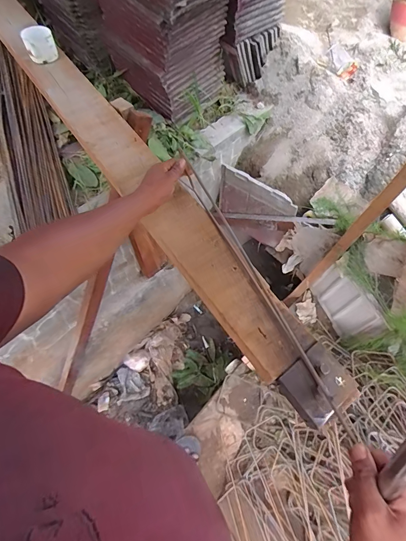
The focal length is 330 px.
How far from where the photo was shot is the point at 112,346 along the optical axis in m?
1.77

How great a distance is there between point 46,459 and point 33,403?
0.144 feet

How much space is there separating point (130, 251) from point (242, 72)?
3.258 feet

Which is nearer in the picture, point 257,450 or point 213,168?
point 257,450

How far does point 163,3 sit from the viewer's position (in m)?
1.00

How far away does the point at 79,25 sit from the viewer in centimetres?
139.5

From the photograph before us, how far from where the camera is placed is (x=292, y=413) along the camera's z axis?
51.13 inches

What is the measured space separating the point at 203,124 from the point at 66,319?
3.369 ft

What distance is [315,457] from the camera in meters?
1.22

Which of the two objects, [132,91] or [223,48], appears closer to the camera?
[223,48]

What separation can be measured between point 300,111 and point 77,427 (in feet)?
5.00

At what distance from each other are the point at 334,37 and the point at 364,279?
51.05 inches

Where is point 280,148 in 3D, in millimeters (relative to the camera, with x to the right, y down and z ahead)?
(371, -583, 1478)

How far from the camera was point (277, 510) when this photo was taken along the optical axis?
121.1cm

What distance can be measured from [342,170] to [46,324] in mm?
1359

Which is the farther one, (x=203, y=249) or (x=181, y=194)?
(x=181, y=194)

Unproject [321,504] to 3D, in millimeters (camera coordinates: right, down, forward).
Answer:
(397, 763, 1179)

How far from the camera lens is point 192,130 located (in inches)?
54.45

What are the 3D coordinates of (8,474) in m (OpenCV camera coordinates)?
(-0.119, 0.124, 0.232)

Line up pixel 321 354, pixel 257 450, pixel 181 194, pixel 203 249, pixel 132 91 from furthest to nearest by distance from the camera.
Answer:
pixel 132 91 > pixel 257 450 > pixel 181 194 > pixel 203 249 > pixel 321 354

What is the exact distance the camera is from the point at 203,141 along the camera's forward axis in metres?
1.37

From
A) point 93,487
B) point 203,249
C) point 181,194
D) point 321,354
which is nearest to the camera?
point 93,487

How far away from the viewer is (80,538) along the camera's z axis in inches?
9.64
